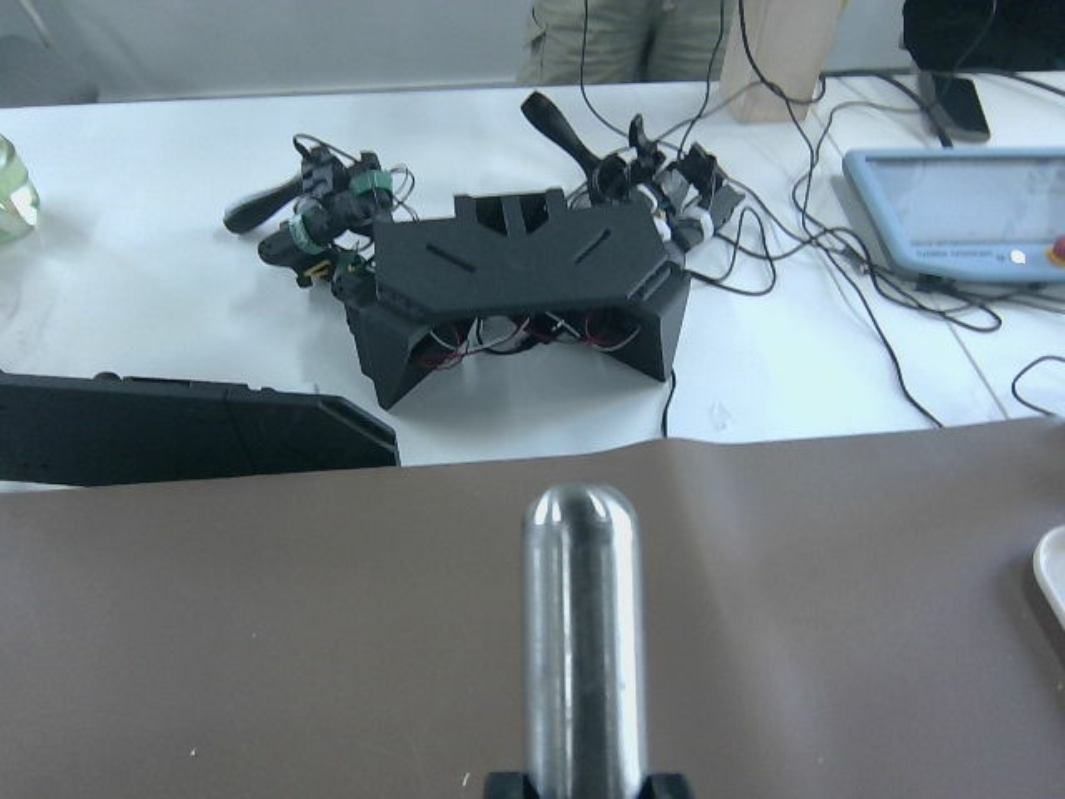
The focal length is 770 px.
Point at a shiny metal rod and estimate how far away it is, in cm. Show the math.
Location: (586, 744)
Endpoints: (525, 642), (640, 640)
Size in the image = √((640 − 525)² + (642 − 640)²) = 115 px
Physical size ≈ 2.0 cm
Distance = focal length × physical size / size in the image = 770 × 2.0 / 115 = 13.4 cm
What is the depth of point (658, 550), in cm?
49.1
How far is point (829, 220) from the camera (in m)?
0.891
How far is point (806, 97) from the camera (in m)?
0.994
